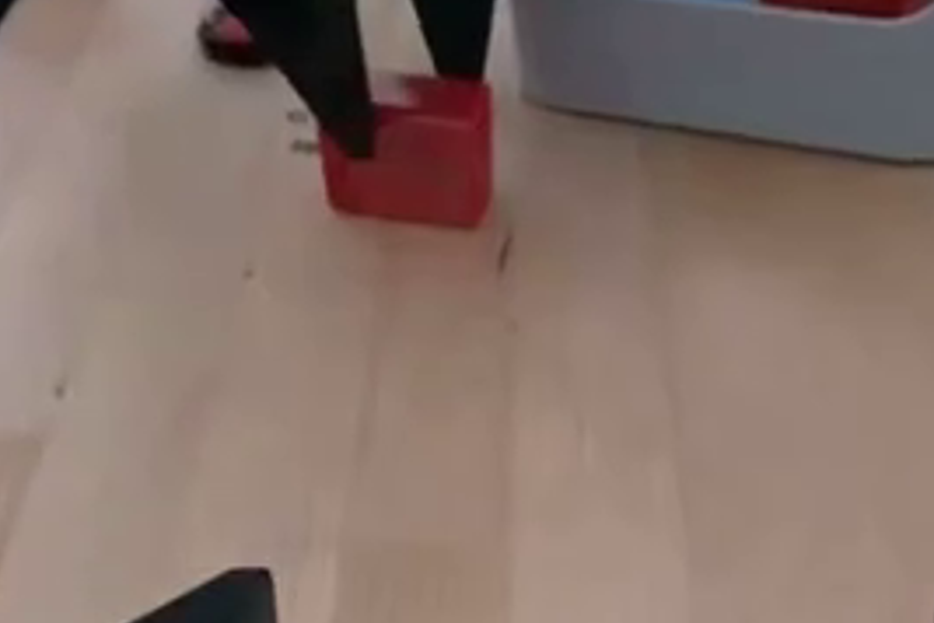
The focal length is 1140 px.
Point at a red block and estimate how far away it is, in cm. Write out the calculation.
Position in the image: (425, 180)
Endpoints: (401, 219), (412, 79)
Apparent size = sqrt((412 - 401)**2 + (219 - 79)**2) = 140 px
Real size ~ 4.8 cm
Distance = focal length * real size / apparent size = 1140 * 4.8 / 140 = 39.1 cm
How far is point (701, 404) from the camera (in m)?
0.346
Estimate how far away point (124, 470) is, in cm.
33.4
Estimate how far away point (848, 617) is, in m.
0.296
